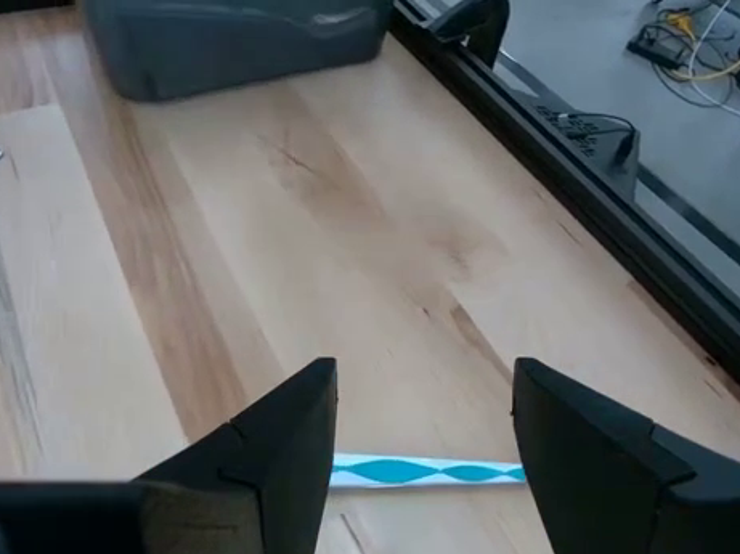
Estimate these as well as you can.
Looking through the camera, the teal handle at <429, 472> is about 18.7 centimeters away.
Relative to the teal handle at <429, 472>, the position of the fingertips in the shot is higher.
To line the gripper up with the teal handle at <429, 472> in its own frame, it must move 7.2 centimeters down.
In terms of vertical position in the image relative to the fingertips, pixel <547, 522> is further down.
